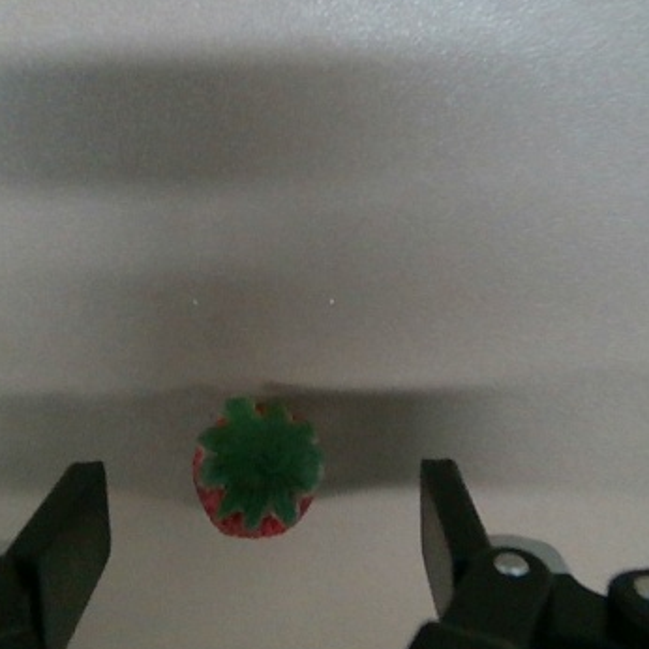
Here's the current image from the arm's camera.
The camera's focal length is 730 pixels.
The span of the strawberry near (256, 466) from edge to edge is 3.1cm.
